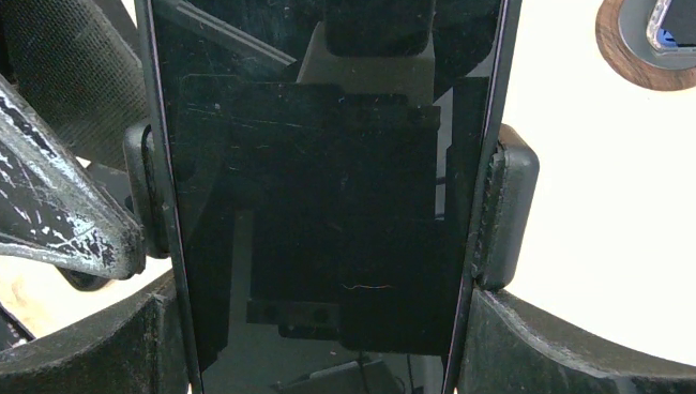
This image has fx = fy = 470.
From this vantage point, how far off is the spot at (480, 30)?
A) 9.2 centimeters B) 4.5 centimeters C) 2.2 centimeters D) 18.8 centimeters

A

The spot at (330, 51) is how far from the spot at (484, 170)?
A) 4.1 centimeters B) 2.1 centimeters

A

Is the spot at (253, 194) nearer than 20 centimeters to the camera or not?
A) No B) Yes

B

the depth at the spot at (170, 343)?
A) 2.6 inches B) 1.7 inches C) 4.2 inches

C

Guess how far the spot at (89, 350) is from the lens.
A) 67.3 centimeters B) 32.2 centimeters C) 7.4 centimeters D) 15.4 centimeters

C

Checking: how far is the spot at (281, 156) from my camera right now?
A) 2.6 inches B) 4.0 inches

B

